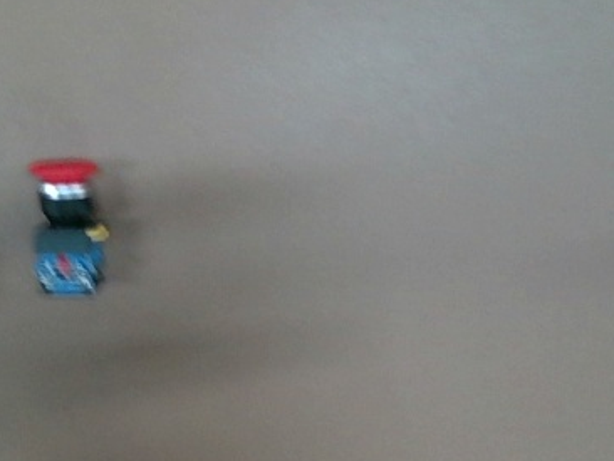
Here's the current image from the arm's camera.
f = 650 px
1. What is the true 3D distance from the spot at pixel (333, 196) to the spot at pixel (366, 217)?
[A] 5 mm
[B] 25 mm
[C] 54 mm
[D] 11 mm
[B]
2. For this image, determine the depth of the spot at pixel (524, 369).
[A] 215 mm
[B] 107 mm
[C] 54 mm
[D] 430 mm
[D]
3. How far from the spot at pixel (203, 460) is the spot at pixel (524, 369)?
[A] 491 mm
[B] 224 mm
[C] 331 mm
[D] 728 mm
[B]
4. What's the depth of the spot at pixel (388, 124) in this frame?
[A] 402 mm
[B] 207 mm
[A]
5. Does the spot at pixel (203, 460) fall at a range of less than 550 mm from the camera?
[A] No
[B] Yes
[B]
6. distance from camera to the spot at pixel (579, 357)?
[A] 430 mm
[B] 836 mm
[A]
